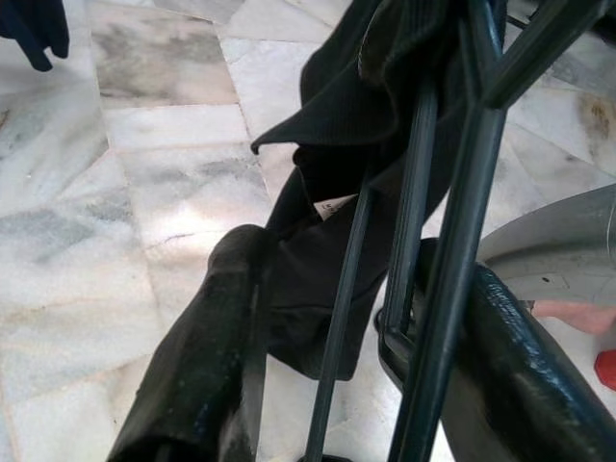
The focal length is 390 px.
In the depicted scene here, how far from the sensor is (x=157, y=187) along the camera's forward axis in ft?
2.711

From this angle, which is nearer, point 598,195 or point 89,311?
point 598,195

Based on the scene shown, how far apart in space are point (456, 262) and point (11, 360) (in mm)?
835

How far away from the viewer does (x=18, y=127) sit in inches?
33.56

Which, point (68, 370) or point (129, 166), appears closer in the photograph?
point (68, 370)

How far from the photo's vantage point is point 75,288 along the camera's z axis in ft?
2.373

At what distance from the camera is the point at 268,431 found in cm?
65.7

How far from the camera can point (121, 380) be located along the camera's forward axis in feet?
2.194

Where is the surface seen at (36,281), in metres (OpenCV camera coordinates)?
(-0.513, 0.094, 0.721)

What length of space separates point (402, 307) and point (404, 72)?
0.181 feet

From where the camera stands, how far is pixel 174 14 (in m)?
1.036

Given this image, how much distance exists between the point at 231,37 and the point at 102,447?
0.959m

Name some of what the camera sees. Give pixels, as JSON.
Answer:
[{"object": "thin hanger bars", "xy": [415, 241]}]

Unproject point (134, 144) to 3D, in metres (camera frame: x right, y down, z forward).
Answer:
(-0.394, -0.191, 0.862)

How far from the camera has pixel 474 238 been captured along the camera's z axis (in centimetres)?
6.3

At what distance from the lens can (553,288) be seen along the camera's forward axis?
324mm

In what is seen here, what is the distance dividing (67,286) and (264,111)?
0.563m

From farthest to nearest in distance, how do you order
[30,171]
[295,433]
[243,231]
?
[30,171] > [295,433] > [243,231]
